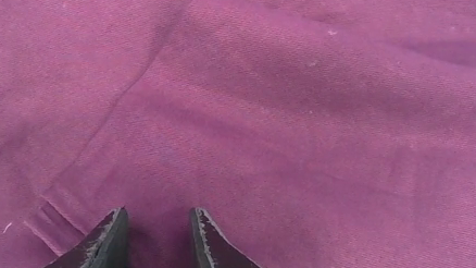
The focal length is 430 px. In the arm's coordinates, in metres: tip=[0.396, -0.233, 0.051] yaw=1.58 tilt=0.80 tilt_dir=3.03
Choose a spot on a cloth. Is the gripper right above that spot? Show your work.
Cloth: pixel (286, 56)
Spot straight below the gripper: (158, 211)
Error right in the picture: about 0.048 m
Error up in the picture: about 0.058 m
Picture right, in the arm's axes = (cos(yaw), sin(yaw)) = (cos(1.58), sin(1.58)) = (-0.009, 1.000)
Picture up, in the arm's axes = (-sin(yaw), cos(yaw)) = (-1.000, -0.009)
Move = error right * picture right + error up * picture up = 0.048 * (-0.009, 1.000) + 0.058 * (-1.000, -0.009) = (-0.058, 0.047) m
Target = tip + move = (0.396, -0.233) + (-0.058, 0.047) = (0.338, -0.186) m
Distance to move = sqrt((-0.058)^2 + 0.047^2) = 0.075 m
Lined up (within 0.02 m)? 0.075 >= 0.02, so no
